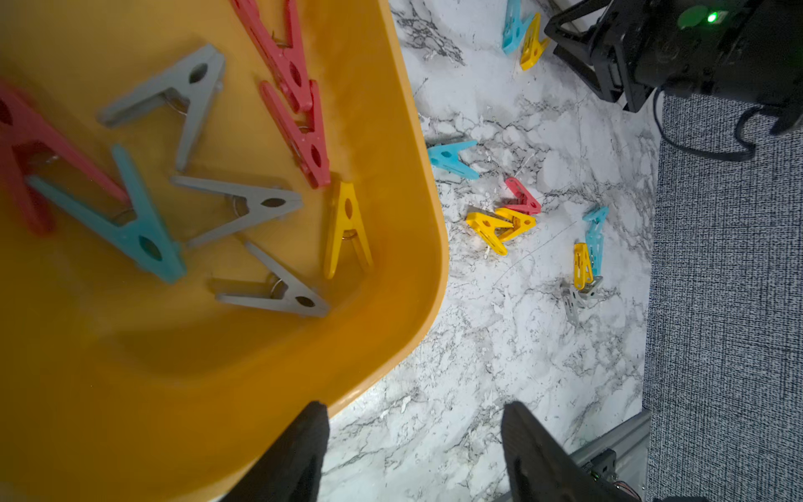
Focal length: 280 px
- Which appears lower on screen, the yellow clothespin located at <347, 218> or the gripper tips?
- The gripper tips
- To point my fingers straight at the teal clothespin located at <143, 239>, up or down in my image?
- Up
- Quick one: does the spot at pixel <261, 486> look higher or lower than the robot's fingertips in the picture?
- Lower
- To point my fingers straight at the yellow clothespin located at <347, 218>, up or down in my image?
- Up
